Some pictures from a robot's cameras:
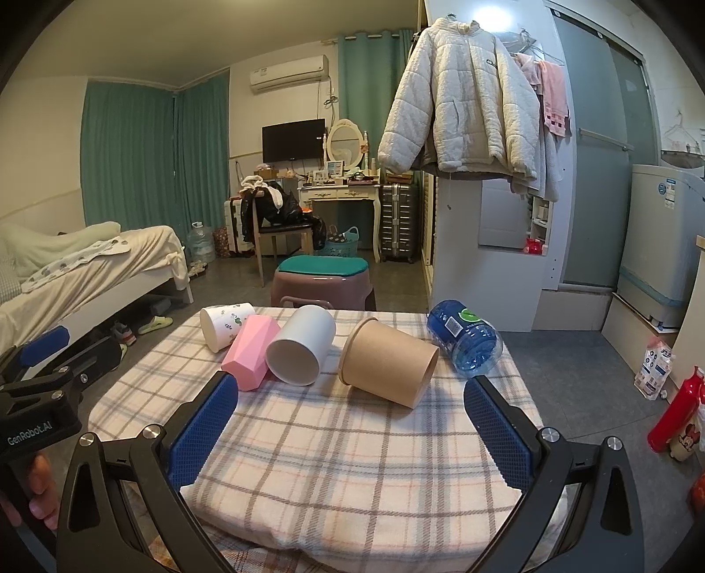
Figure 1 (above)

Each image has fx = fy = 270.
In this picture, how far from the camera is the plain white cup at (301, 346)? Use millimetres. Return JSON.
{"answer_mm": 301}

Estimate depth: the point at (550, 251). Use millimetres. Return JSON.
{"answer_mm": 1124}

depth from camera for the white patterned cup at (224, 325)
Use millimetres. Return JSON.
{"answer_mm": 373}

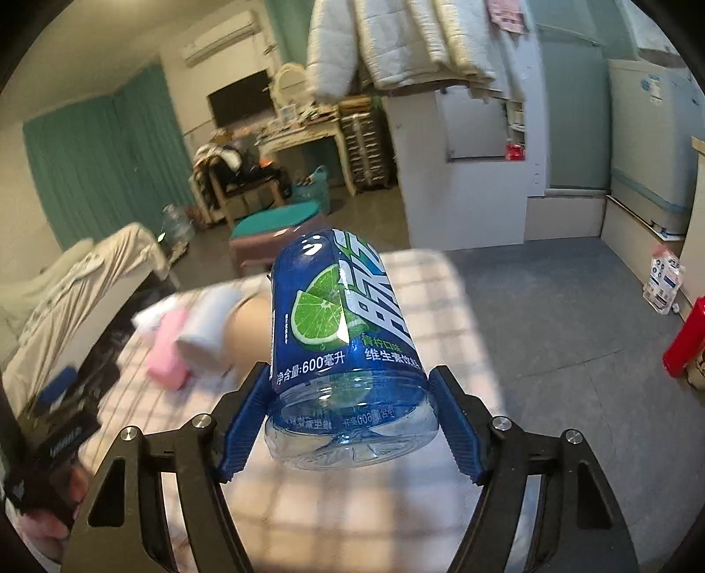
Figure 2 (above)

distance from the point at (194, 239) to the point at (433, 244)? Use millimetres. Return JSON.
{"answer_mm": 2481}

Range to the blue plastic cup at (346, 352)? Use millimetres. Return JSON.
{"answer_mm": 90}

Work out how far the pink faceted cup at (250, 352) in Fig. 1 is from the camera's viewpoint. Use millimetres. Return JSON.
{"answer_mm": 310}

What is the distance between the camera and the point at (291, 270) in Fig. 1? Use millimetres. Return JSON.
{"answer_mm": 888}

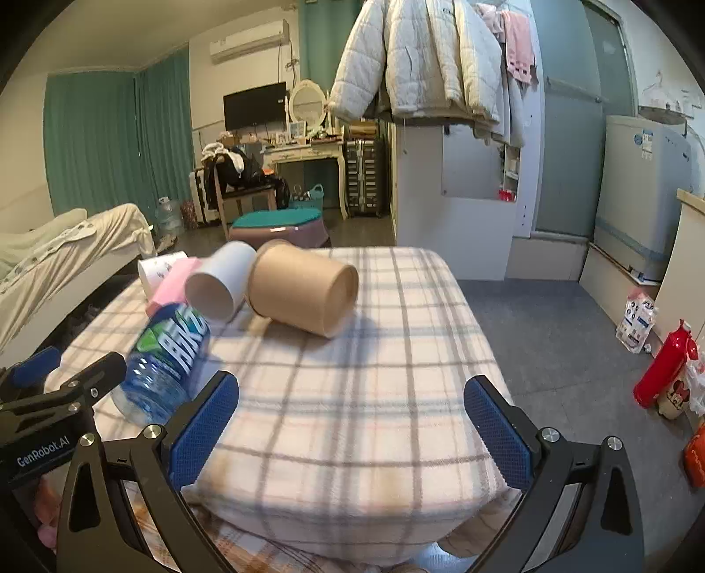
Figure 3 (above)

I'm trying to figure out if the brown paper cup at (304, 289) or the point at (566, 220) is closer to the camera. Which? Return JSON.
{"answer": "brown paper cup at (304, 289)"}

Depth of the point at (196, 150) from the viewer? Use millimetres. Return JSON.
{"answer_mm": 2520}

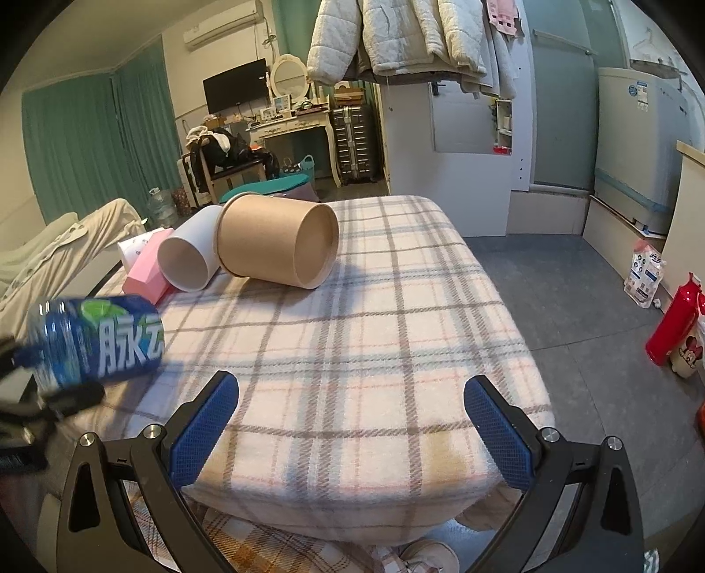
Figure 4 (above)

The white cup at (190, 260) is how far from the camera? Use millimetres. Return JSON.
{"answer_mm": 249}

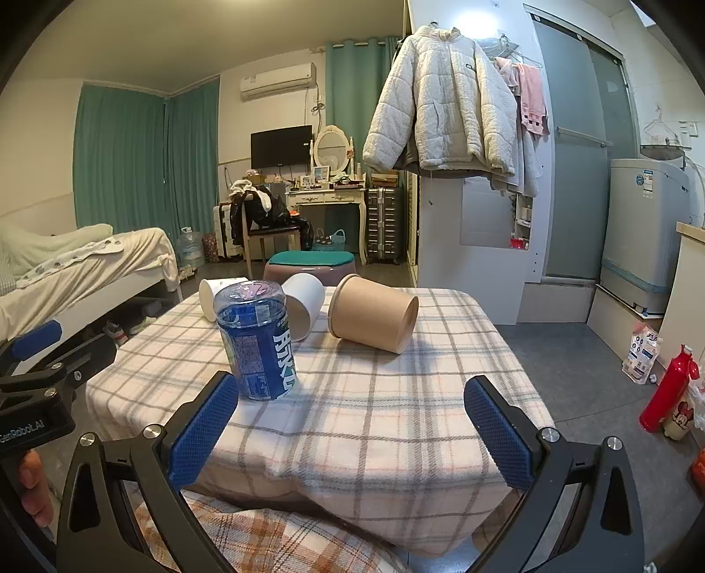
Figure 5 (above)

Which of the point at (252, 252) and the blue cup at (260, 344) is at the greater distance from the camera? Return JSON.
{"answer": "point at (252, 252)"}

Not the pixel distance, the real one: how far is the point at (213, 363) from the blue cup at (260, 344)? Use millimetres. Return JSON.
{"answer_mm": 130}

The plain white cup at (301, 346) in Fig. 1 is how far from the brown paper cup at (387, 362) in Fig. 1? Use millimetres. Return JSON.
{"answer_mm": 100}

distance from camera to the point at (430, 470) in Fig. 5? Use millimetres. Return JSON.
{"answer_mm": 173}

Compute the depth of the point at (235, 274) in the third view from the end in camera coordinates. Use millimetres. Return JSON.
{"answer_mm": 293}

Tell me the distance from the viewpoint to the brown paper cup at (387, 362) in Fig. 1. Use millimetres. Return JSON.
{"answer_mm": 265}

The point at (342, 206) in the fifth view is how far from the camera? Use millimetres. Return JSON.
{"answer_mm": 2553}

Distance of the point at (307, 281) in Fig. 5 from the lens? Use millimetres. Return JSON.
{"answer_mm": 395}

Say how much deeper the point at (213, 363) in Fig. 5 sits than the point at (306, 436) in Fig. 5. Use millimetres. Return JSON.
{"answer_mm": 97}

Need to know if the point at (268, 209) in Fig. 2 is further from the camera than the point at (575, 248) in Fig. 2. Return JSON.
{"answer": true}

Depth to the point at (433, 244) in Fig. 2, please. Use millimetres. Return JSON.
{"answer_mm": 1281}

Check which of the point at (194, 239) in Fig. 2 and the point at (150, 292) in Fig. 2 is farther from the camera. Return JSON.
{"answer": "point at (194, 239) in Fig. 2"}

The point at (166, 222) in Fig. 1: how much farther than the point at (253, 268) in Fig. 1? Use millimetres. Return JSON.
{"answer_mm": 484}

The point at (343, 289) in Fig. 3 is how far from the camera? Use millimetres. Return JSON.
{"answer_mm": 263}

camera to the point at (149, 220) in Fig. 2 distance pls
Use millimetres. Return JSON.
{"answer_mm": 2804}

